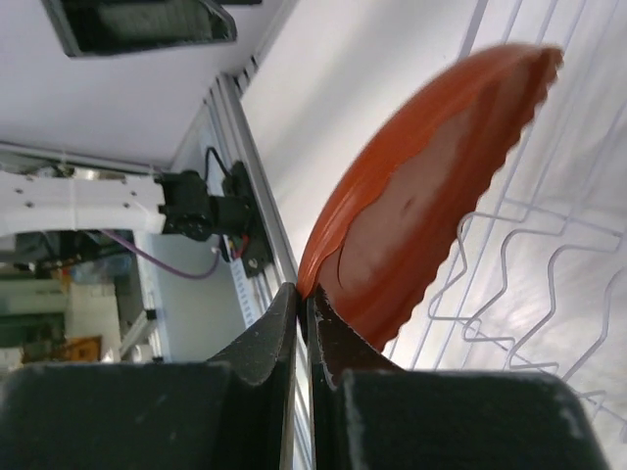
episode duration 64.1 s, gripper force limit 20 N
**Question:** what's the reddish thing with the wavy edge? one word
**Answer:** Plate

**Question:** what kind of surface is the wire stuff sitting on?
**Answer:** White tabletop

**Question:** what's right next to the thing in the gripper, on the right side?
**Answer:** A white wire rack

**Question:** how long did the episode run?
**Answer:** The episode ran for 64.1 s.

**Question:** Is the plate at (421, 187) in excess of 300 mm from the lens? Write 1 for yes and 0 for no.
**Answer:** 0

